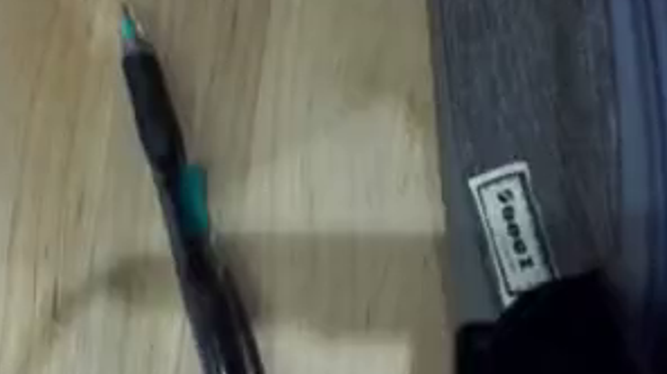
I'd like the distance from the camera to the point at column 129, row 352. Roughly 26.4 cm
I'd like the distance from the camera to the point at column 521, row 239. Roughly 19.9 cm
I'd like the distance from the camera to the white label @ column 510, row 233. Roughly 20.3 cm
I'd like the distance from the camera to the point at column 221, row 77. Roughly 27.7 cm
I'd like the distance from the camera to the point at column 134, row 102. Roughly 26.9 cm
